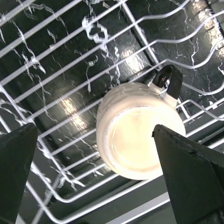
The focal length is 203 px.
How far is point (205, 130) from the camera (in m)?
0.289
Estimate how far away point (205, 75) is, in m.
0.276
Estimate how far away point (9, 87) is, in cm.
28.8
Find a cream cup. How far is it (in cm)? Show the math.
Pixel: (139, 130)
Edges: (96, 126), (182, 121)
Apparent span = √((182 - 96)² + (126 - 121)²) = 86 px
Real span ≈ 7.8 cm
Distance = focal length · real span / apparent span = 203 · 7.8 / 86 = 18.4 cm
